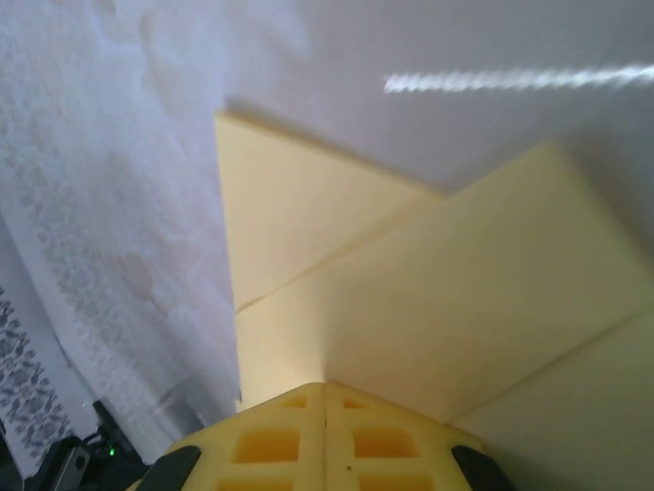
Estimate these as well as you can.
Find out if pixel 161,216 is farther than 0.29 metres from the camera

no

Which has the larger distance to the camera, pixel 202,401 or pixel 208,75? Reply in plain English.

Pixel 202,401, I'd say.

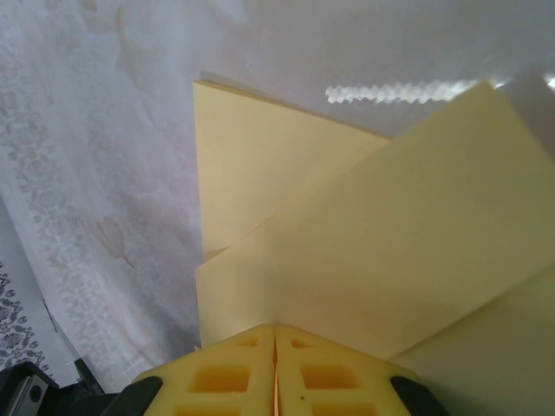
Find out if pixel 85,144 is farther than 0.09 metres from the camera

yes

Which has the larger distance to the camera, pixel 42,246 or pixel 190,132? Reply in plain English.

Pixel 42,246, I'd say.

